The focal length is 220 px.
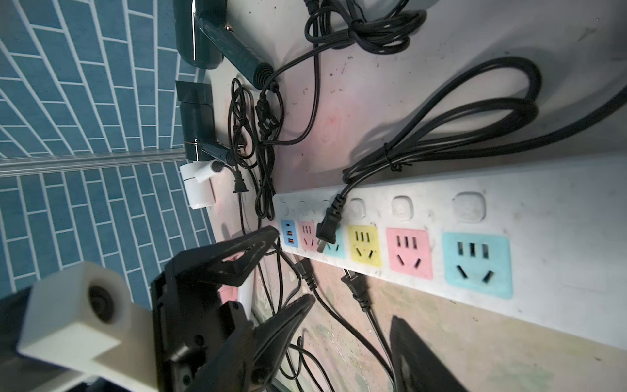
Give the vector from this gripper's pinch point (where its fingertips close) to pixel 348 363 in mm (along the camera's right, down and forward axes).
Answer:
(44, 156, 208)

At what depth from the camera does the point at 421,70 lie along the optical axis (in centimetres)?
16.0

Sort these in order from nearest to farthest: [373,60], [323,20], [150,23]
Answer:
1. [373,60]
2. [323,20]
3. [150,23]

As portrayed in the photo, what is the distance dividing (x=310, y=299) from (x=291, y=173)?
183 mm

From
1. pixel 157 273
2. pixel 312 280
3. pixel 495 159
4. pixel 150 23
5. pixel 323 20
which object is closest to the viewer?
pixel 495 159

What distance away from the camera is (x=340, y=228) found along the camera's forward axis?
0.701 feet

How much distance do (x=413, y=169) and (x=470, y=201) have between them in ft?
0.194

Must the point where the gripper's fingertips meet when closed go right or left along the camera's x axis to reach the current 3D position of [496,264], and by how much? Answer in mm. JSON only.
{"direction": "right", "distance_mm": 99}

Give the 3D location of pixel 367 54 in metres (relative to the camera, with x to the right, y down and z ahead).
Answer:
(0.045, -0.119, 0.190)

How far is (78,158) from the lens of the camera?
65.0 centimetres

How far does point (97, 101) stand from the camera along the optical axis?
50.5cm

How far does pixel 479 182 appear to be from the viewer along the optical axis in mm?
119

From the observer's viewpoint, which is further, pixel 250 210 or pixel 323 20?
pixel 250 210

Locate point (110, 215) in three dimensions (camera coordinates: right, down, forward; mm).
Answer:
(-632, 38, 674)

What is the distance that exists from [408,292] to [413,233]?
0.079 m

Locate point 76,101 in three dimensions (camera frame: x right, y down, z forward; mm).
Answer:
(-527, -209, 485)

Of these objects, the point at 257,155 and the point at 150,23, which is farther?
the point at 150,23

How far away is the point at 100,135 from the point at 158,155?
0.568 ft

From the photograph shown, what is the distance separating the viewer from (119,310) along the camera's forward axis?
0.335ft

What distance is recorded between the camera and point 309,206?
246 millimetres

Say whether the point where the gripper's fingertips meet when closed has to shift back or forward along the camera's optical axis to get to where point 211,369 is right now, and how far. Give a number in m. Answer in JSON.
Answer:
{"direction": "back", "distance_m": 0.028}

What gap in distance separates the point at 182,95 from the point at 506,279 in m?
0.585

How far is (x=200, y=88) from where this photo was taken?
46.6 centimetres

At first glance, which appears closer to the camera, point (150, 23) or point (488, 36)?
point (488, 36)

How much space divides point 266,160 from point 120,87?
1.409ft

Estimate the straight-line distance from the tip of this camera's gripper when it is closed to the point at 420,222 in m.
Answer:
0.097

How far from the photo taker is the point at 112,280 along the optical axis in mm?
104
